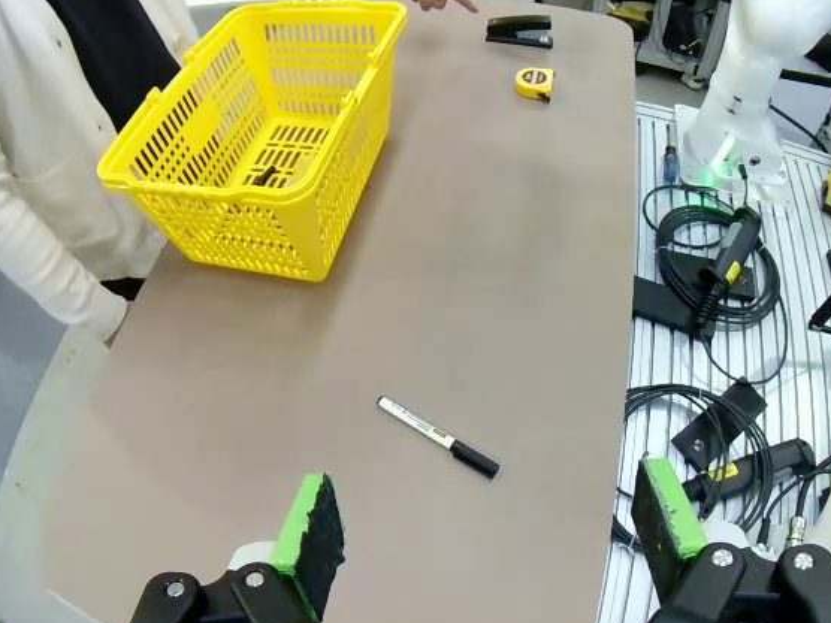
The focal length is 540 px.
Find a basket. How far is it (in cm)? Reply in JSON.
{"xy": [248, 159], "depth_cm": 70.5}
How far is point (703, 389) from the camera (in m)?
0.673
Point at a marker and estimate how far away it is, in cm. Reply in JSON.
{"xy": [464, 453], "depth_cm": 50.3}
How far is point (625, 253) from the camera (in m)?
0.642
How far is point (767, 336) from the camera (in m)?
0.749
